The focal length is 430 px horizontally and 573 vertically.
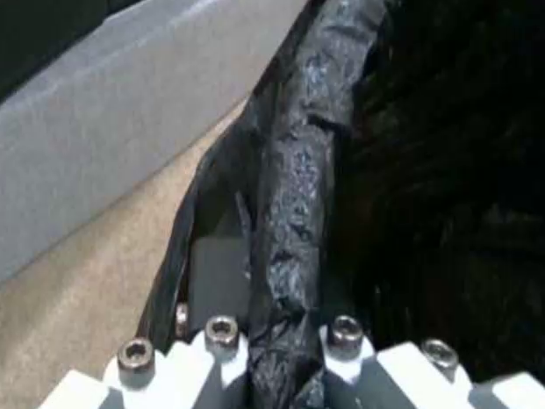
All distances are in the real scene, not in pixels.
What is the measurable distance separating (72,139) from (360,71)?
1.330 feet

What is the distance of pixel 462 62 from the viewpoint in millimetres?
194

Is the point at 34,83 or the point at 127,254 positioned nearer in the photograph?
the point at 34,83

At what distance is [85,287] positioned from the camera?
0.489 metres

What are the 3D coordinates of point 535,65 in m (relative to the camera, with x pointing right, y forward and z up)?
(0.110, 0.199, 0.044)

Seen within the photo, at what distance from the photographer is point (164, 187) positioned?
59.9cm

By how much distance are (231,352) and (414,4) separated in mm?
109

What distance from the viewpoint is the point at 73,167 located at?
1.527ft

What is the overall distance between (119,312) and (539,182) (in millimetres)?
417

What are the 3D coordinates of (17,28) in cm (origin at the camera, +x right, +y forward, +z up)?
(-21.7, 34.2, 11.3)

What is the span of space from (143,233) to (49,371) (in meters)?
0.176

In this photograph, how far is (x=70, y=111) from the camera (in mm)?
430

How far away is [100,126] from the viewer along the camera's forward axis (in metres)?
0.473

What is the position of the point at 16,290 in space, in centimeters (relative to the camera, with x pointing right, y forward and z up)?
(-30.1, 46.3, -7.5)

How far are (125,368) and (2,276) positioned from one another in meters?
0.463

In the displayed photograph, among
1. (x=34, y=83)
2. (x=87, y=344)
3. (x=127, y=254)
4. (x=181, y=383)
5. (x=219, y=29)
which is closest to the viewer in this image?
(x=181, y=383)

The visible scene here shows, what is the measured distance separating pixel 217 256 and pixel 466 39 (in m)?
0.133

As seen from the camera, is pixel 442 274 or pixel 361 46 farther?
pixel 442 274

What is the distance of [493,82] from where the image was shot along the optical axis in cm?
20.2

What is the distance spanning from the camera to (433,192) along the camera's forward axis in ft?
0.762

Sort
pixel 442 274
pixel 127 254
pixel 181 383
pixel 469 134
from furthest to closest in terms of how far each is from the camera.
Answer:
pixel 127 254, pixel 442 274, pixel 469 134, pixel 181 383

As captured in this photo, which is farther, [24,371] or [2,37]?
[24,371]

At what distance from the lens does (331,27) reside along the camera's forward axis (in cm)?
12.7
